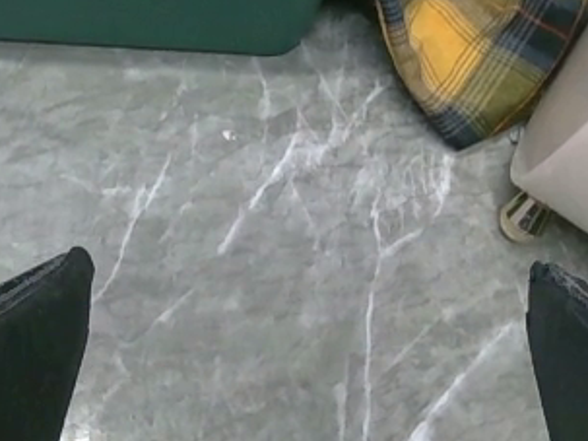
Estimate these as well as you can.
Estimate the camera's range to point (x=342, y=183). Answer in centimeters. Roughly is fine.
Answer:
41 cm
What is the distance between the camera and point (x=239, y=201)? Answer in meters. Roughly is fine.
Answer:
0.39 m
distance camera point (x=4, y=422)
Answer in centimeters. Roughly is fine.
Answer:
12 cm
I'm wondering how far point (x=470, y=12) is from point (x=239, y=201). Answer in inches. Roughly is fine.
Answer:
7 in
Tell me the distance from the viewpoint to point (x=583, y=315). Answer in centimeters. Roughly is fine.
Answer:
12 cm
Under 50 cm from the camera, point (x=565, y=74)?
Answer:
yes
